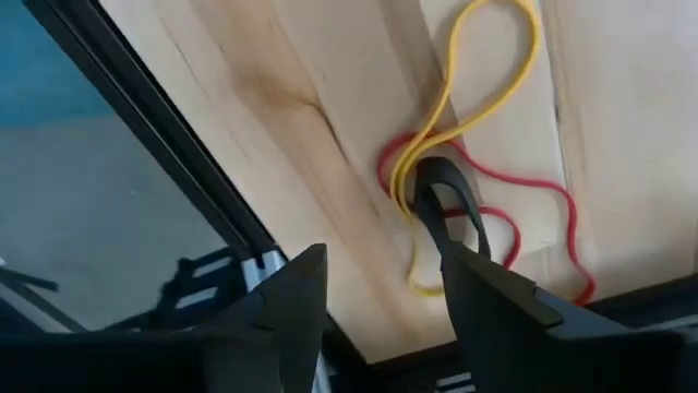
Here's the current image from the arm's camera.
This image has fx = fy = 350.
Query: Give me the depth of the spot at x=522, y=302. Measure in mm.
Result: around 67 mm
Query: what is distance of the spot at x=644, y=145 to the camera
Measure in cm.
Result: around 14.2 cm
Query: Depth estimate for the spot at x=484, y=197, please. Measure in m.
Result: around 0.154 m
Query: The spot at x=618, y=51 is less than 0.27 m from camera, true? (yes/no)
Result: yes
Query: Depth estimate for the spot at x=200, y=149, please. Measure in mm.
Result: around 141 mm
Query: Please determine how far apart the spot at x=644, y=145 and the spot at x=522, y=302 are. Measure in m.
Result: around 0.121 m
